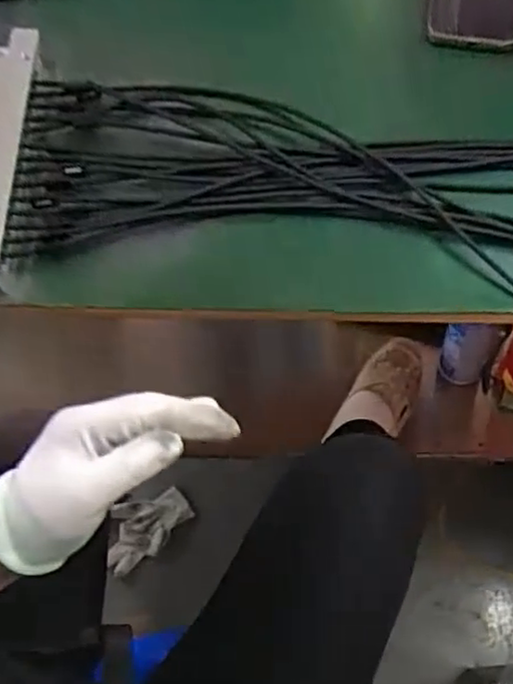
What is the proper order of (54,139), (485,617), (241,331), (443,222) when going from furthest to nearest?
(485,617) → (241,331) → (54,139) → (443,222)

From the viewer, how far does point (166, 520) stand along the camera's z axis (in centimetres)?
125.7

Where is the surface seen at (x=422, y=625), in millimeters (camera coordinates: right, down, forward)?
(299, 516, 1125)

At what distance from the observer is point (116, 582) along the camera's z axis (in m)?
1.19

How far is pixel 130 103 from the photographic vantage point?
0.60 m

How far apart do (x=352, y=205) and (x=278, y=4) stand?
0.28 metres

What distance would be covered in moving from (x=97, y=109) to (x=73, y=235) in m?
0.11

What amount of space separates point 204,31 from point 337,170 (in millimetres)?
267

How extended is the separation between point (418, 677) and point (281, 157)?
0.94 m

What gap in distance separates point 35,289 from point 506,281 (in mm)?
343

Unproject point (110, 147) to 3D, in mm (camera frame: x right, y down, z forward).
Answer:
(-105, -139, 580)

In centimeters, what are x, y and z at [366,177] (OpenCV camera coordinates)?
(8.7, -12.1, 54.6)

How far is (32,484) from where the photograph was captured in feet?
1.26

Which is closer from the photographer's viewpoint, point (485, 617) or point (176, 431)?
point (176, 431)

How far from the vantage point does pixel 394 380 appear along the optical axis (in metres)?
0.91

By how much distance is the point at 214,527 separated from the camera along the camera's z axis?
1237 mm

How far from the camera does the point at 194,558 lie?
3.980 feet

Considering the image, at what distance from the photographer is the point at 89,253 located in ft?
1.77

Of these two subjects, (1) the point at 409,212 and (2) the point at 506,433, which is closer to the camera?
(1) the point at 409,212

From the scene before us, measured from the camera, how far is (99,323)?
35.38 inches

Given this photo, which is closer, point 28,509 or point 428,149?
point 28,509

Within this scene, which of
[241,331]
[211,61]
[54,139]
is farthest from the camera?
[241,331]

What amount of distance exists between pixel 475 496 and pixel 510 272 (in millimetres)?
815
